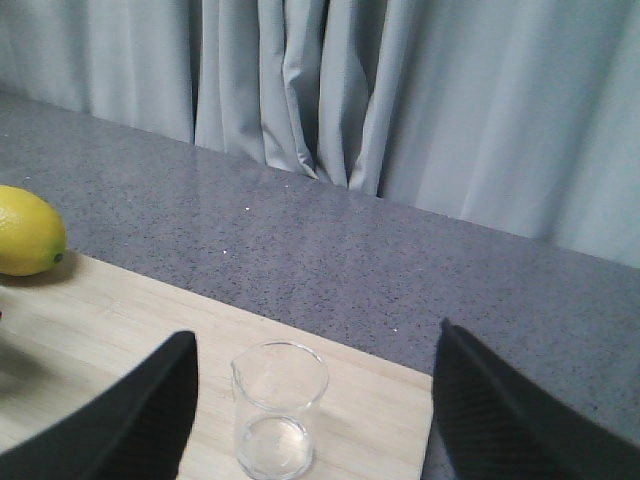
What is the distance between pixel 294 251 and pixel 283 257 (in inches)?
0.73

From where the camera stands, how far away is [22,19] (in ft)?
2.460

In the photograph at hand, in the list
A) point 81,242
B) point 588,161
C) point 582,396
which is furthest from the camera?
point 588,161

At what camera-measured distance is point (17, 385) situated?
29.9 centimetres

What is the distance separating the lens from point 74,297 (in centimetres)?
37.3

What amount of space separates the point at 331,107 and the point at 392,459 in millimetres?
439

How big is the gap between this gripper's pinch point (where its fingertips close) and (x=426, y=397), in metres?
0.239

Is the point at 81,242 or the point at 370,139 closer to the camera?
the point at 81,242

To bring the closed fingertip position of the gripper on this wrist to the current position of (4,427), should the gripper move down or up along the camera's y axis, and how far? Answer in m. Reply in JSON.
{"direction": "down", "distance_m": 0.078}

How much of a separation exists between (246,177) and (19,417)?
1.381 ft

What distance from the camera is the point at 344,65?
584 mm

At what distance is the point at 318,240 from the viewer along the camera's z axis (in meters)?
0.535

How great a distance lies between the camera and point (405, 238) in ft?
1.859

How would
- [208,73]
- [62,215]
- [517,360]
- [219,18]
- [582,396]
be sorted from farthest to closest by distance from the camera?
[208,73], [219,18], [62,215], [517,360], [582,396]

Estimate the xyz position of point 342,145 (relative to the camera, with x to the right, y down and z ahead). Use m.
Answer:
(0.025, -0.111, 0.641)

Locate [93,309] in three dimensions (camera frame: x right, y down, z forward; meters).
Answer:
(-0.170, 0.059, 0.365)

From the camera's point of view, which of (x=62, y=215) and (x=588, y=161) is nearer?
(x=62, y=215)

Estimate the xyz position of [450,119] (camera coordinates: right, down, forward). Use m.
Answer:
(0.158, -0.137, 0.610)

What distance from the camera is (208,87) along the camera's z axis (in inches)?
26.95

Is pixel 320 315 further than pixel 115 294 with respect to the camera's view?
Yes

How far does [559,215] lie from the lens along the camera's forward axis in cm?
60.8

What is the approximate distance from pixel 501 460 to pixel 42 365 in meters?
0.315

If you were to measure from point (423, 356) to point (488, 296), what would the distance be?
0.127 meters

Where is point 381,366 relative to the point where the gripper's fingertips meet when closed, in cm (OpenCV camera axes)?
(4.1, 6.6, 23.4)

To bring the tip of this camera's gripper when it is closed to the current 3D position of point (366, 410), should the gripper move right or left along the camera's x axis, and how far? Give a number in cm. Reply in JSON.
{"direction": "right", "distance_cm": 2.7}

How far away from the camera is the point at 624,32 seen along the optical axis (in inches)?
20.06

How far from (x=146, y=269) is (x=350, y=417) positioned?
0.785 ft
